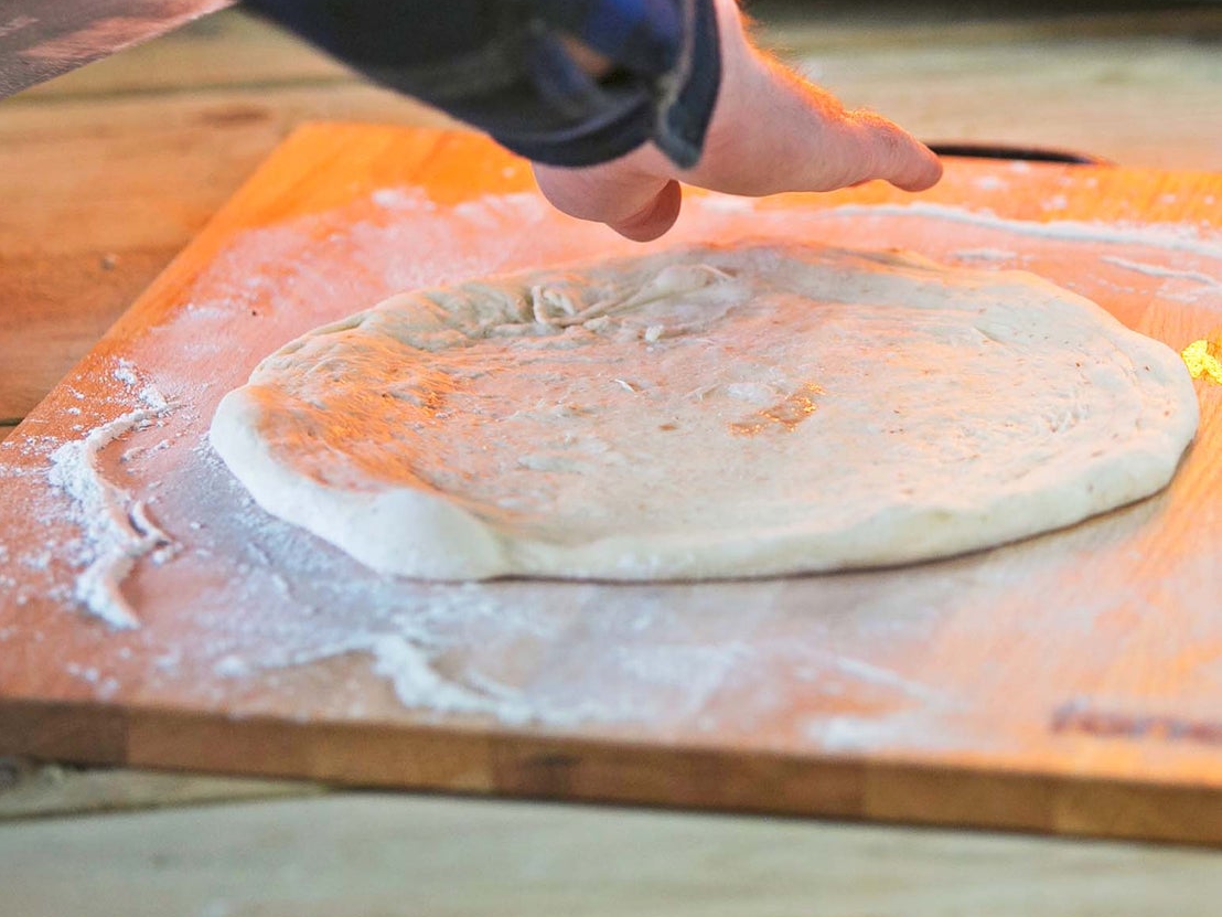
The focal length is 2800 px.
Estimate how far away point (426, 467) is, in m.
0.745
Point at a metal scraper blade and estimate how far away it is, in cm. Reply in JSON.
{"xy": [10, 40], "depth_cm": 80.0}
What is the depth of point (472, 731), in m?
0.654
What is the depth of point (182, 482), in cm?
75.5
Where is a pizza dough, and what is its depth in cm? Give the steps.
Position in the image: (705, 419)
Endpoints: (211, 436), (1190, 396)
Apparent size = √((1190 - 211)² + (436 - 396)²) = 980 px
Real size ≈ 26.7 cm
Depth = focal length · real size / apparent size = 2800 · 26.7 / 980 = 76.3 cm
